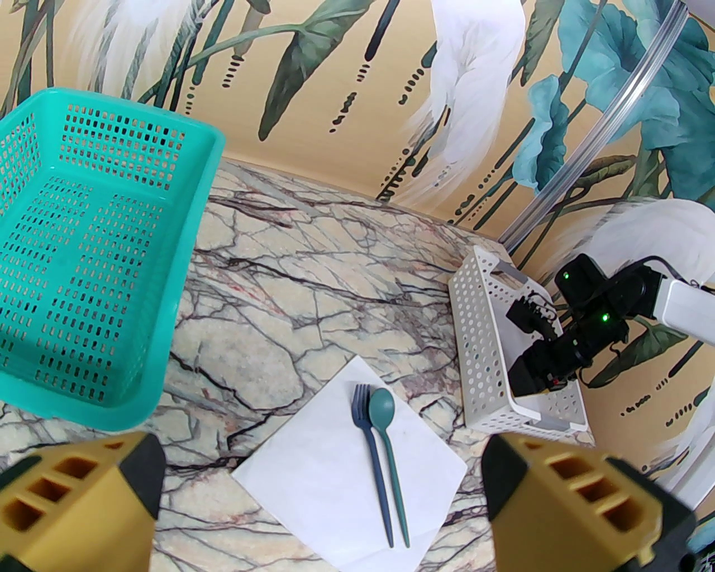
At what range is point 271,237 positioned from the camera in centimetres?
47.9

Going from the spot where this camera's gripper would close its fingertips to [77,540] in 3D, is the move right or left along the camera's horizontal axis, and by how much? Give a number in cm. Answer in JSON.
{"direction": "left", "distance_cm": 4.3}

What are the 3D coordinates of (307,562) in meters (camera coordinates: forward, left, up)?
(0.239, 0.015, -0.241)

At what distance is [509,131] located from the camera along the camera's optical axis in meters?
0.637

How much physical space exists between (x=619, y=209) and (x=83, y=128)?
0.985 metres

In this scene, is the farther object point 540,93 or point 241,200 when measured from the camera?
point 540,93

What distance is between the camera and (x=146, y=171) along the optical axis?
397mm

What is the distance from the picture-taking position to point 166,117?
364 mm

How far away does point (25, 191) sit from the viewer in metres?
0.315

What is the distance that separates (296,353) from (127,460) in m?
0.312

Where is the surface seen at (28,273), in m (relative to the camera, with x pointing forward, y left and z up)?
(0.274, 0.291, 0.001)

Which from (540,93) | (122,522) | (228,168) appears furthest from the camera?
(540,93)

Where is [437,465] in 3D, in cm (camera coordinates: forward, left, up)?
(35.9, -12.4, -21.1)

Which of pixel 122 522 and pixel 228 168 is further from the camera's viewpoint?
pixel 228 168

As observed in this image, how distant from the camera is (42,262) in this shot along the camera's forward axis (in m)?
0.290

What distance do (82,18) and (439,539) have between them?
776 mm

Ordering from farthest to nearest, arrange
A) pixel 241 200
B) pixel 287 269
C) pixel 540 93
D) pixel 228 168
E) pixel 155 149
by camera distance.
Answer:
pixel 540 93 > pixel 228 168 > pixel 241 200 > pixel 287 269 > pixel 155 149

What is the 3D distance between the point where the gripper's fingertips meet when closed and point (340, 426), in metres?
0.274

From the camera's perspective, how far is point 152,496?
0.080 meters

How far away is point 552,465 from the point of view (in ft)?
0.223

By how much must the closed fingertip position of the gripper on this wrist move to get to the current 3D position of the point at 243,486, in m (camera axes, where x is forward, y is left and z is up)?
(0.172, 0.062, -0.127)

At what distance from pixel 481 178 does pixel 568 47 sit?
0.362m

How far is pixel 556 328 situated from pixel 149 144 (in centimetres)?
67.5

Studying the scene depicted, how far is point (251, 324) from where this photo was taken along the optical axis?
0.379 m

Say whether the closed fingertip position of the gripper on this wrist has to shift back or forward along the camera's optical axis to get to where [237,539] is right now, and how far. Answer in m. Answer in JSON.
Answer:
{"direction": "forward", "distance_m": 0.139}

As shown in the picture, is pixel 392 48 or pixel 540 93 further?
pixel 540 93

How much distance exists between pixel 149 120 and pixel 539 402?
2.264 feet
